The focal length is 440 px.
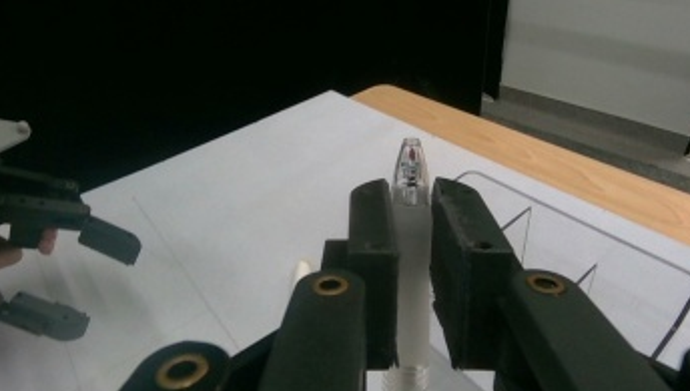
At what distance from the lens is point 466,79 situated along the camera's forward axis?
1.446 meters

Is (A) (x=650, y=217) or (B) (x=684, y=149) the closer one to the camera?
(A) (x=650, y=217)

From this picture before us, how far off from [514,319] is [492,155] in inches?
17.72

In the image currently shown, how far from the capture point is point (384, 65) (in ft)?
4.710

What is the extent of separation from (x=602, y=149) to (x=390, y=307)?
1756 millimetres

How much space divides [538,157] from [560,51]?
56.30 inches

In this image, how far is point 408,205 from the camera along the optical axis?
0.308 ft

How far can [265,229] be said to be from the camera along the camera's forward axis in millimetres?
403

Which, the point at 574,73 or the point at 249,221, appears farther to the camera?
the point at 574,73

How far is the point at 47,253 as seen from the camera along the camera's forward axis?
31.9 cm

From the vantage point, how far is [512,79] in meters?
1.877

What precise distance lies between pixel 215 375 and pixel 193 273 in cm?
33.5

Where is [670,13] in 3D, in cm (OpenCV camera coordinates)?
(103.4, -58.0, 130.5)

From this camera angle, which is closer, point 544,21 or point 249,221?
point 249,221

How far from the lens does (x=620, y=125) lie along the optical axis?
1584 millimetres

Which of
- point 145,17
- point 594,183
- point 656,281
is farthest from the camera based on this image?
point 145,17

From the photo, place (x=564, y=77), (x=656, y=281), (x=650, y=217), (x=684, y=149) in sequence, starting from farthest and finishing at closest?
(x=564, y=77), (x=684, y=149), (x=650, y=217), (x=656, y=281)

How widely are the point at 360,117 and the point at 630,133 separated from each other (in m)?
1.466

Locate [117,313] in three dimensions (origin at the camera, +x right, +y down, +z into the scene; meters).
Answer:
(-0.174, 0.091, 0.344)

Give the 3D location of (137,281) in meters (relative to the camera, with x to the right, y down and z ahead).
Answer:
(-0.170, 0.071, 0.369)

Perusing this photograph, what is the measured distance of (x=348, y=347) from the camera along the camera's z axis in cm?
5.6

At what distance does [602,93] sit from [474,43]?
0.626m

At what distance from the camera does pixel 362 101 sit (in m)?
0.642
